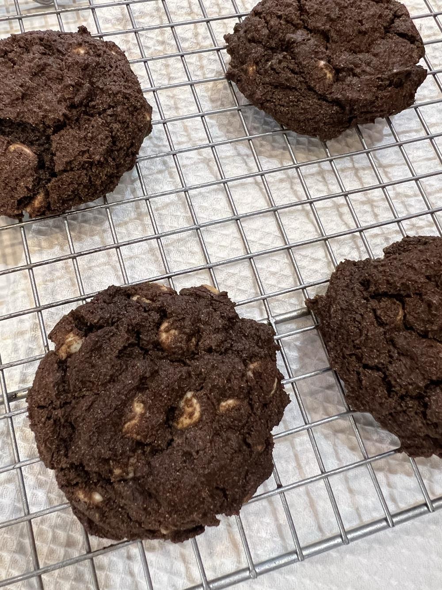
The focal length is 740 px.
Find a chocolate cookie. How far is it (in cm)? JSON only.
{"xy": [157, 410], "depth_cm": 20.2}
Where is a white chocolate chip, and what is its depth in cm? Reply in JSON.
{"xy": [188, 411], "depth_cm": 20.4}
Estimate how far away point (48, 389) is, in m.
0.20
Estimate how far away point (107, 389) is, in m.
0.20
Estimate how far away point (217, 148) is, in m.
0.27
